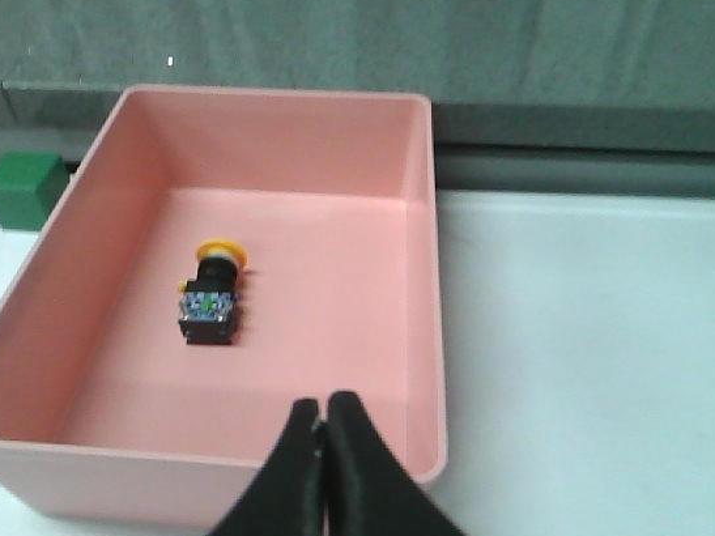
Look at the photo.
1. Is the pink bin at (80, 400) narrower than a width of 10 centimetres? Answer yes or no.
no
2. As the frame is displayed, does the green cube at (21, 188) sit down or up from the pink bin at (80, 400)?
up
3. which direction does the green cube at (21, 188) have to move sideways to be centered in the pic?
right
